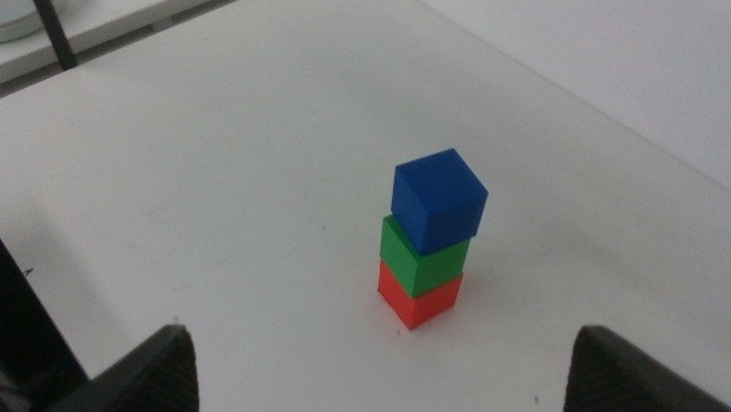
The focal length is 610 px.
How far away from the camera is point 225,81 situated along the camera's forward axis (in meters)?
0.718

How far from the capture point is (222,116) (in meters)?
0.683

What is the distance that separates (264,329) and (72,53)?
0.427 metres

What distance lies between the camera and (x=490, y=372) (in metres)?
0.510

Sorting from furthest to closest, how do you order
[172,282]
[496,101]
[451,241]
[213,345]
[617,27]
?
[496,101] → [617,27] → [172,282] → [213,345] → [451,241]

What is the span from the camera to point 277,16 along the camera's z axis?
802 millimetres

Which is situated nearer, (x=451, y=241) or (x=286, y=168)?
(x=451, y=241)

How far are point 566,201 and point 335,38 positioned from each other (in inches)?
13.91

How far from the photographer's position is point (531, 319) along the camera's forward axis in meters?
0.544

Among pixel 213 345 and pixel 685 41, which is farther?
pixel 685 41

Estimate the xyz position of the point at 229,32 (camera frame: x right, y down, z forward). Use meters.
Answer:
(-0.174, -0.221, 0.777)

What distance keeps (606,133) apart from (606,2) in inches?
5.63

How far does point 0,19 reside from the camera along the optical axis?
0.765 m

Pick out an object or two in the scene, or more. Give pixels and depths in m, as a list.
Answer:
- pale dish [0,0]: 0.790 m

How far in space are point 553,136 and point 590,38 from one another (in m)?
0.112

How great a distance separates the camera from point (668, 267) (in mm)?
590

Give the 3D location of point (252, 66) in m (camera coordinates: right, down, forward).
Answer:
(-0.137, -0.169, 0.738)

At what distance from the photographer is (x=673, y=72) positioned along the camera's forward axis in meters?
0.624
